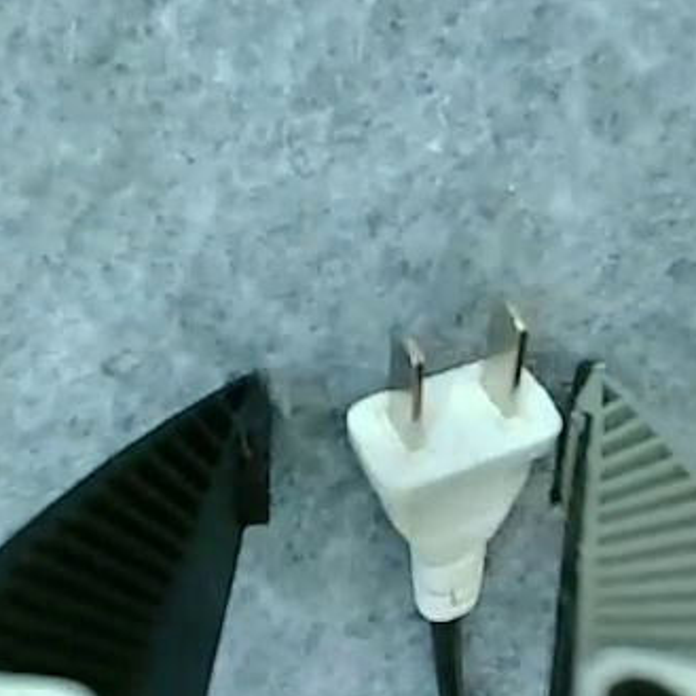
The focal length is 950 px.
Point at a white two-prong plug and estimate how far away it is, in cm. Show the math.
Pixel: (455, 449)
Edge pixels: (379, 499), (561, 429)
Span in pixels = sqrt((561 - 379)^2 + (499 - 429)^2) = 195 px
Real span ≈ 2.4 cm
Depth = focal length * real span / span in pixels = 950 * 2.4 / 195 = 11.7 cm
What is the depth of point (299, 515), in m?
0.13
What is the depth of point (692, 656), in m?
0.08
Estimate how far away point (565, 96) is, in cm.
10.3
